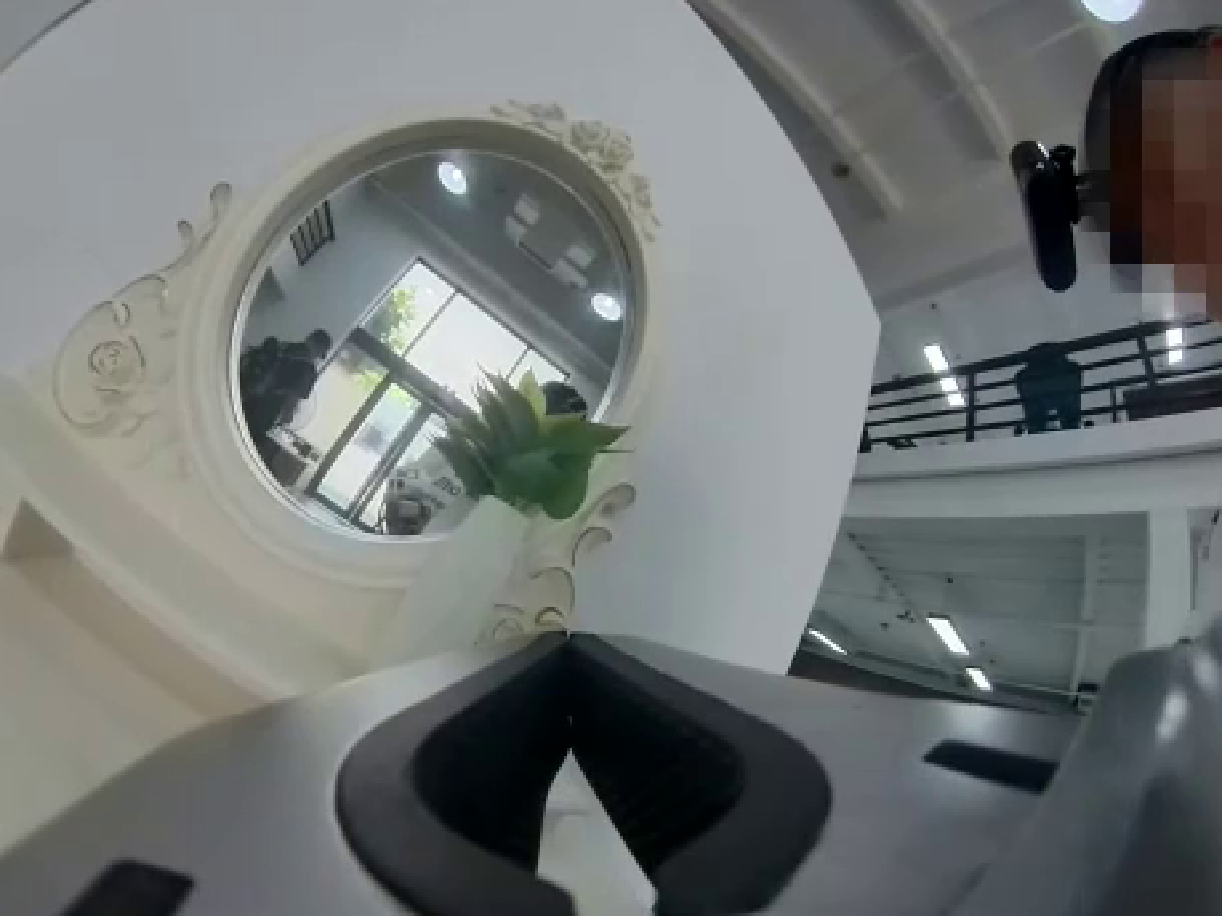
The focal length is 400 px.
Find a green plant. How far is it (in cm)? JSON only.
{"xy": [520, 456], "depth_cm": 32.9}
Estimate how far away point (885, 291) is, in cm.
362.1
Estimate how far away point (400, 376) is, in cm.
43.0
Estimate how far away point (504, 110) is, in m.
0.465
